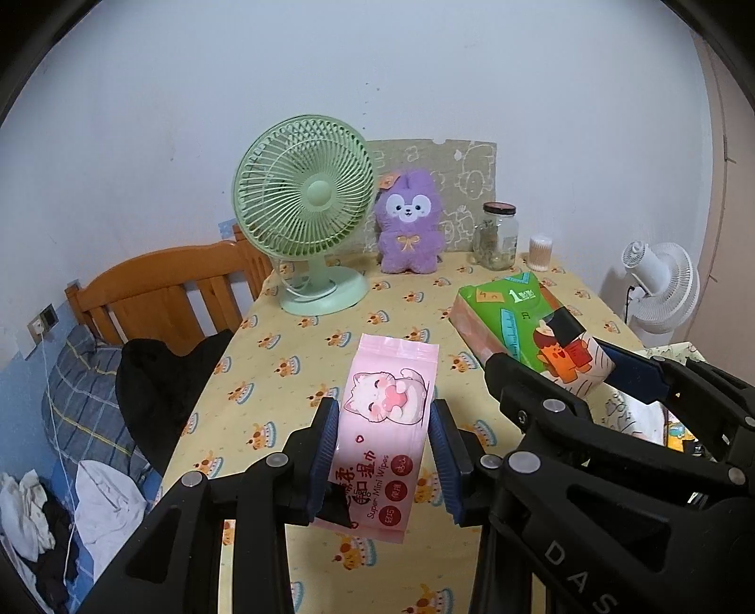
If the picture were mirrored top-to-bottom, would the pink wipes pack then sit nearer the top edge than the green desk fan? Format: JSON

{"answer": "yes"}

Were the photo printed and hung upside down on a wall, which of the purple plush toy or the pink wipes pack would be seen nearer the ceiling? Format: JSON

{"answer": "the pink wipes pack"}

